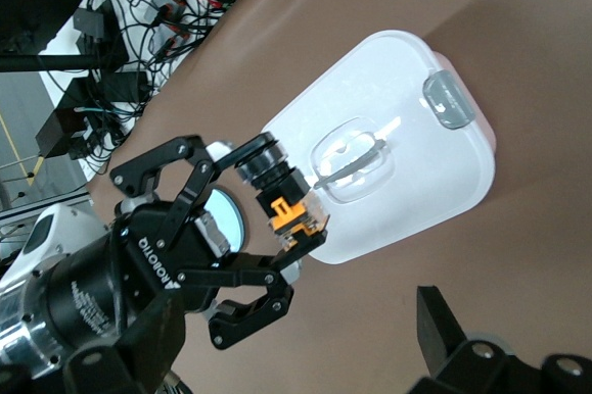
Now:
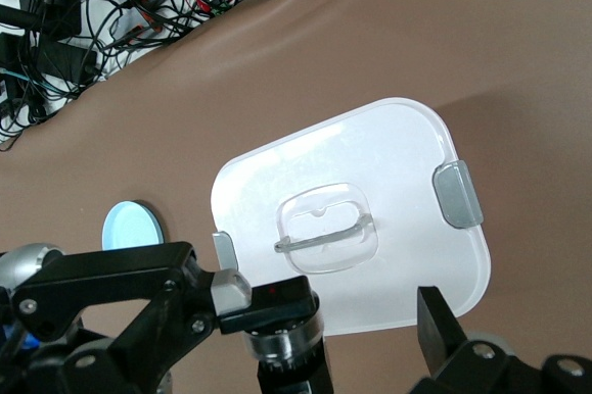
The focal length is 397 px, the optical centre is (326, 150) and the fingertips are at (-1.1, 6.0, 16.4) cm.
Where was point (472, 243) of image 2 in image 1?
[470, 139]
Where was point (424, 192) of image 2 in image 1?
[420, 107]
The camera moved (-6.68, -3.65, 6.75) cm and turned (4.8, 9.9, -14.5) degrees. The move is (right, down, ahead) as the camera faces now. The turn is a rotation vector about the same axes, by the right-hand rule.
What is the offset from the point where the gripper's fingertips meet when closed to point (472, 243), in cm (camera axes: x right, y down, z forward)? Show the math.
Same point in image 1: (470, 139)
Lens distortion: small
With the camera's turn undone = (470, 139) rotated by (-4.8, -9.9, 14.5) degrees = (392, 198)
Disparity in x = 392 − 472 = -80 px
Pixels from centre = 392 − 326 = 66 px
Depth = (focal length × move right − pixels from centre × move ahead) / disparity = (397 × (-6.68) − 66 × 6.75) / (-80) = (-2651.96 − 445.5) / (-80) = -3097.46 / (-80) = 38.7 cm
Right of the camera ≈ 14.4 cm
Down from the camera ≈ 9.2 cm
From the fingertips = (right, down, depth) − fingertips = (14.4, 9.2, 38.7) − (-1.1, 6.0, 16.4) = (15.5, 3.2, 22.3) cm
Between the fingers? no
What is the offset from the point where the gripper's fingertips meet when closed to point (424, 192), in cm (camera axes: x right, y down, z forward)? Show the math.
Same point in image 1: (420, 107)
Lens distortion: small
With the camera's turn undone = (420, 107) rotated by (-4.8, -9.9, 14.5) degrees = (354, 156)
Disparity in x = 354 − 424 = -70 px
Pixels from centre = 354 − 326 = 28 px
Depth = (focal length × move right − pixels from centre × move ahead) / disparity = (397 × (-6.68) − 28 × 6.75) / (-70) = (-2651.96 − 189) / (-70) = -2840.96 / (-70) = 40.6 cm
Right of the camera = (x − centre x) × depth / focal length = (424 − 326) × 40.6 / 397 = 10.0 cm
Down from the camera = (y − centre y) × depth / focal length = (192 − 150) × 40.6 / 397 = 4.3 cm
From the fingertips = (right, down, depth) − fingertips = (10.0, 4.3, 40.6) − (-1.1, 6.0, 16.4) = (11.1, -1.7, 24.2) cm
Between the fingers? no
